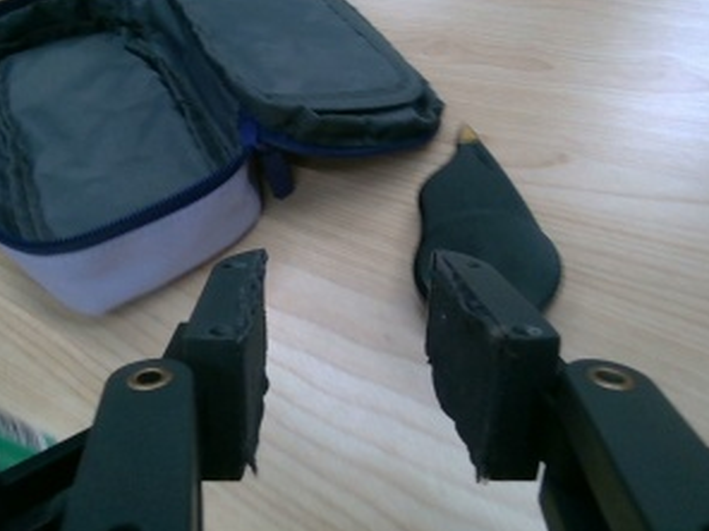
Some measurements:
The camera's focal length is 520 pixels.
From where the picture was taken, the surface at (695, 32) is about 26.3 cm away.
From where the picture was taken, the surface at (195, 340) is about 7.1 cm away.
From where the picture was taken, the surface at (559, 41) is about 27.0 cm away.
